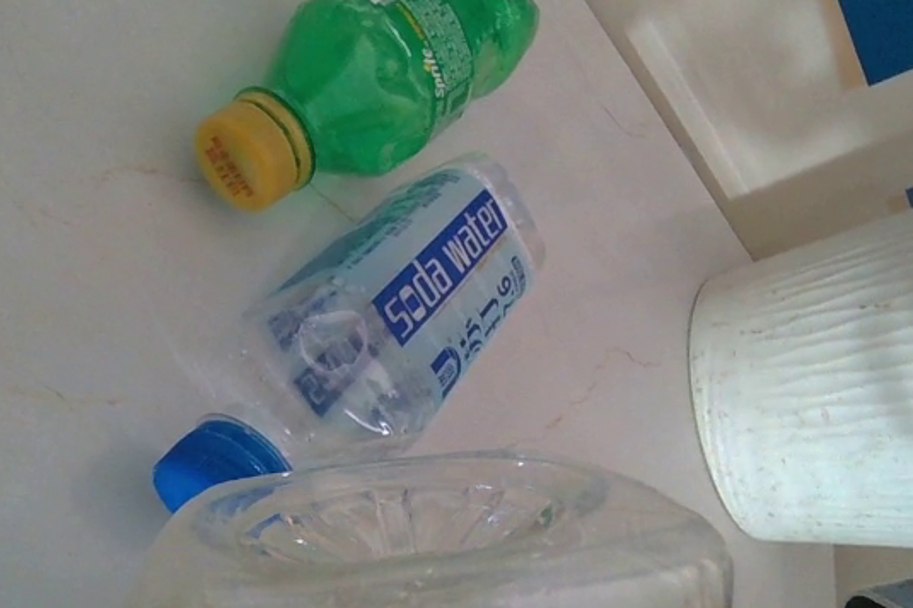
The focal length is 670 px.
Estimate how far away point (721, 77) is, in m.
0.534
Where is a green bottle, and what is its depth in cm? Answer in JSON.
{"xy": [407, 69], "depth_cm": 21.0}
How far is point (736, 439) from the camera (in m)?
0.459
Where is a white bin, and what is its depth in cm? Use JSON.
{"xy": [831, 393], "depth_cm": 41.3}
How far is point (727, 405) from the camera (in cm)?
46.0
